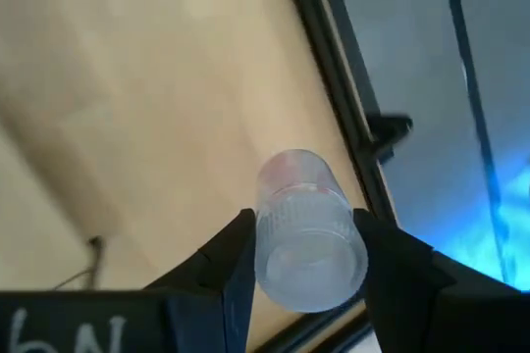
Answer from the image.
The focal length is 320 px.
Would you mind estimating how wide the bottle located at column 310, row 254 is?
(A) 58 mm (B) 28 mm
(B)
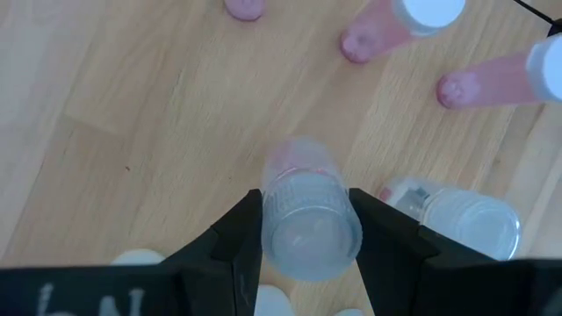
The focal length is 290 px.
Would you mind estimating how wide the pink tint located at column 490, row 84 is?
22 mm.
